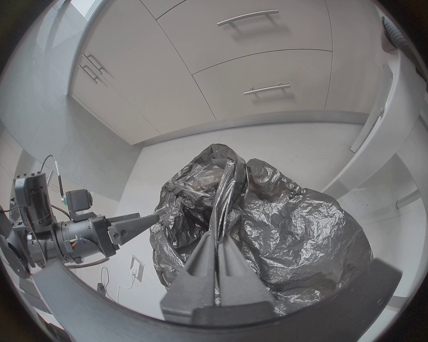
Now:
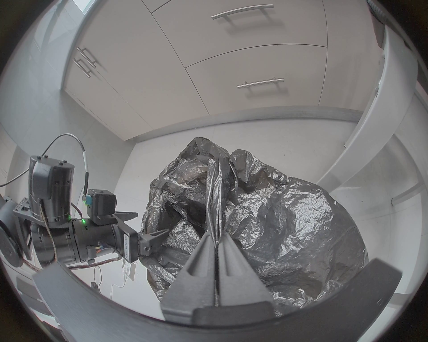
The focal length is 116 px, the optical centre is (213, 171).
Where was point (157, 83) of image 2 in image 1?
[165, 89]
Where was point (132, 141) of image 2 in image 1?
[140, 145]
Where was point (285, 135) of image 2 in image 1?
[291, 140]
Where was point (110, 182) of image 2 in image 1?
[118, 186]
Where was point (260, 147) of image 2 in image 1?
[267, 152]
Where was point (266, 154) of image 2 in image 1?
[273, 159]
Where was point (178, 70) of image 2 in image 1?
[185, 77]
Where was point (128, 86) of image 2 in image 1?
[136, 93]
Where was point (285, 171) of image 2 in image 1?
[292, 176]
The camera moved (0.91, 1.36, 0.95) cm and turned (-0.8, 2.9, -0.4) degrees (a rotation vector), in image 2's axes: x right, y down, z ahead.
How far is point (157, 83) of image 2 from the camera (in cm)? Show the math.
Same point in image 1: (165, 89)
Lens distortion: too large to triangulate
Depth by eye ≈ 36.0 cm
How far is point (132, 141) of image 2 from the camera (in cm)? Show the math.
Same point in image 1: (140, 145)
Lens distortion: too large to triangulate
Depth by eye ≈ 88.1 cm
